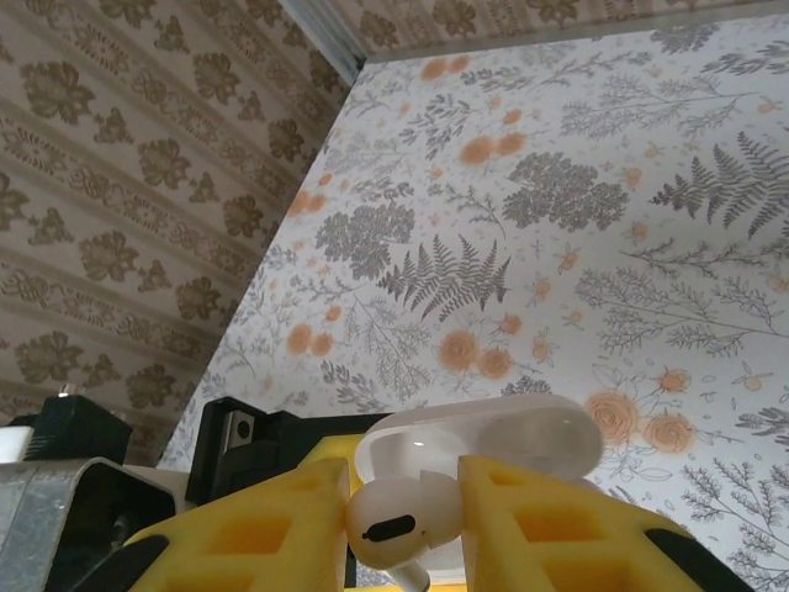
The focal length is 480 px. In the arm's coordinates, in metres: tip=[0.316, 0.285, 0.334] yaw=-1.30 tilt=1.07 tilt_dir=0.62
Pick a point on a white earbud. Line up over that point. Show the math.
White earbud: pixel (398, 518)
Where the gripper would land: (404, 479)
Offset right in the picture ≈ 0.003 m
Offset up in the picture ≈ -0.008 m
Picture right, in the arm's axes = (cos(yaw), sin(yaw)) = (cos(-1.30), sin(-1.30)) = (0.267, -0.964)
Picture up, in the arm's axes = (-sin(yaw), cos(yaw)) = (0.964, 0.267)
Move = offset right · picture right + offset up · picture up = 0.003 · (0.267, -0.964) + (-0.008) · (0.964, 0.267) = (-0.007, -0.005) m
Target = tip + move = (0.316, 0.285) + (-0.007, -0.005) = (0.309, 0.280) m
Distance to move = √((-0.007)² + (-0.005)²) = 0.009 m
Lined up already (within 0.02 m)? 0.009 < 0.02, so yes
